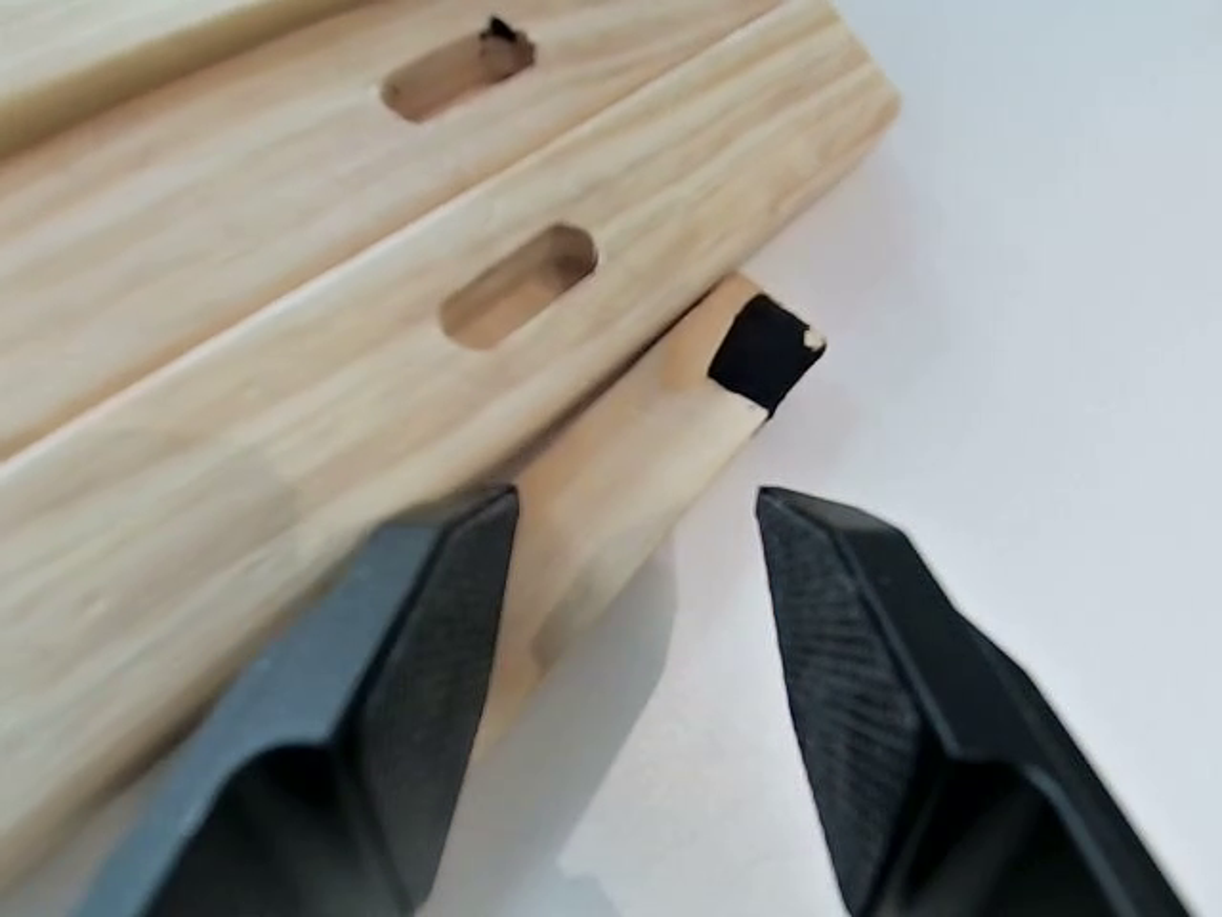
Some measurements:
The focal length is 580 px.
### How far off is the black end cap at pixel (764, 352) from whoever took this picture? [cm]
11cm

